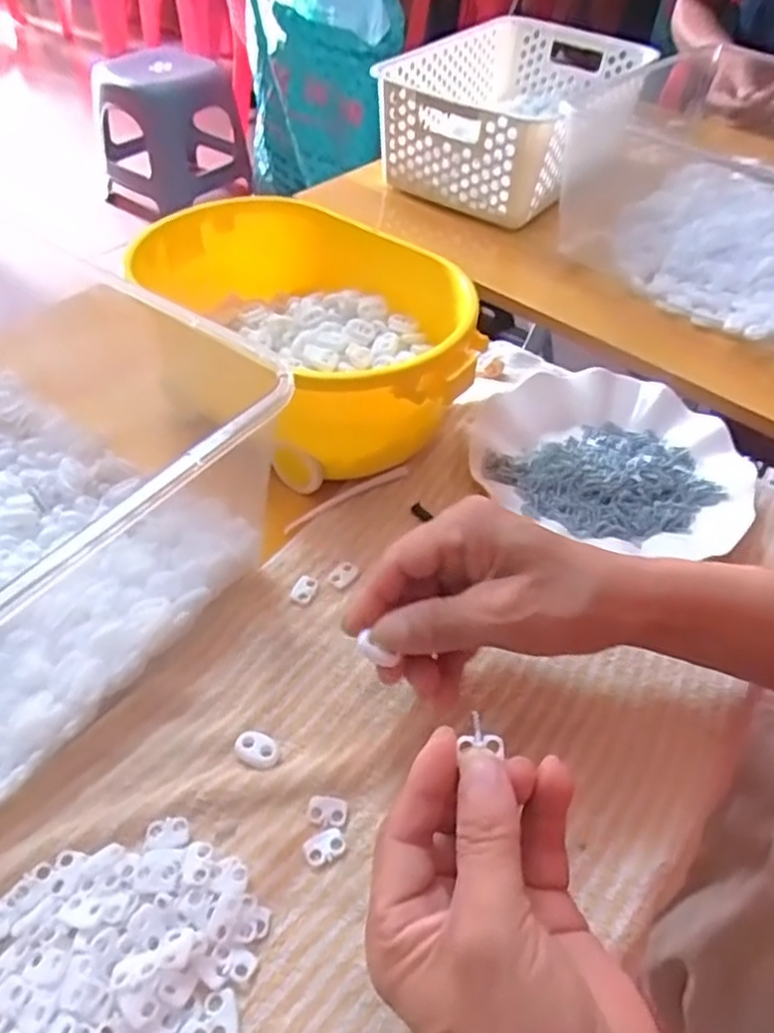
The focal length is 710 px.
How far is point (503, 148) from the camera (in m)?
0.75
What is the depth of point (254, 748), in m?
0.34
